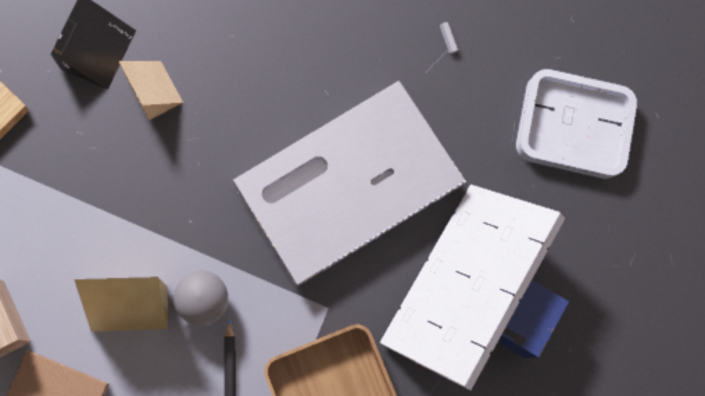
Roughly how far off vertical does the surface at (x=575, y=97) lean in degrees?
90
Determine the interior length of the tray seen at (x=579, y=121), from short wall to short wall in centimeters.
8.9
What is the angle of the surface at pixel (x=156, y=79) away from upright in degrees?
33
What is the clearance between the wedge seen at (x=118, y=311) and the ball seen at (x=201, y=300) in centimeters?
0.8
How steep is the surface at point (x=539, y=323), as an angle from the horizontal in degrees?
0
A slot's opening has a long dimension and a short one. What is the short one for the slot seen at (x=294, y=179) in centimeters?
1.8
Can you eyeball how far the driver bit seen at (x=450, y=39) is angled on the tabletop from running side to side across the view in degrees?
72
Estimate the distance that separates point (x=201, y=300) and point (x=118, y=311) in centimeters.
7.8
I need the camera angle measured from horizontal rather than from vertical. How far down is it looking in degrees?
79
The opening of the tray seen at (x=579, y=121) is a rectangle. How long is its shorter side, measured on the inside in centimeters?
7.6
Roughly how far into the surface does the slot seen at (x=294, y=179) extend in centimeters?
1.6
